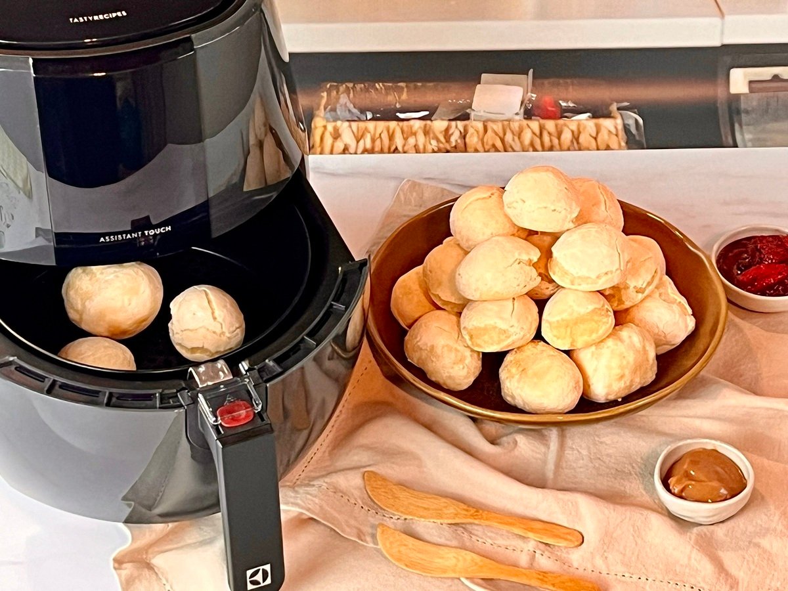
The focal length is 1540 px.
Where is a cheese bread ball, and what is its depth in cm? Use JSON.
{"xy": [113, 299], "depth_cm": 100.0}
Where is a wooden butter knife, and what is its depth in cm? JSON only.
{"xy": [460, 511], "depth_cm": 103.2}
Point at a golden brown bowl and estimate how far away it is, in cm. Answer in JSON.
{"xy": [488, 382], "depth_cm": 111.5}
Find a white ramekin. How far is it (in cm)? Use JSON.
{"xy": [697, 507], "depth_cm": 101.6}
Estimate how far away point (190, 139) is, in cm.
90.7
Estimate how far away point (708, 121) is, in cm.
140.8
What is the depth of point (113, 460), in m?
0.940
